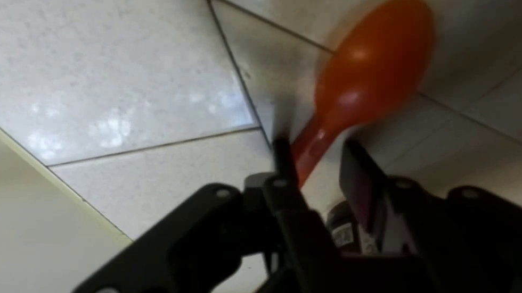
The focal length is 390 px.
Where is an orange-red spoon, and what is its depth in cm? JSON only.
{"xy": [373, 65], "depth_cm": 12.5}
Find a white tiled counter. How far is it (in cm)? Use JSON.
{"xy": [123, 55], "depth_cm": 13.5}
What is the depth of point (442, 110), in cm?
15.2
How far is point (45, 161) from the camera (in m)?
0.182
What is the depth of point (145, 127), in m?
0.162
